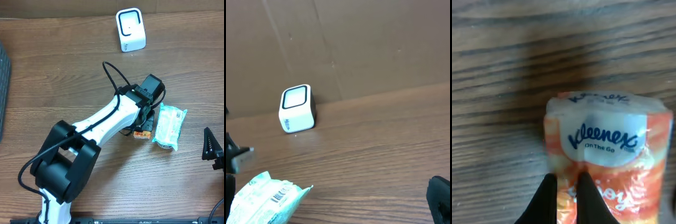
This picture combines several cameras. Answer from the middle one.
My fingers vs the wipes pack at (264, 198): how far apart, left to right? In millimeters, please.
70 millimeters left or so.
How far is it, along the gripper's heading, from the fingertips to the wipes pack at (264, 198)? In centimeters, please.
Roughly 8.0 centimeters.
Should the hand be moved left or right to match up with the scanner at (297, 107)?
Confirmed: left.
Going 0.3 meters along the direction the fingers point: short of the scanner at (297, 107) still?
yep
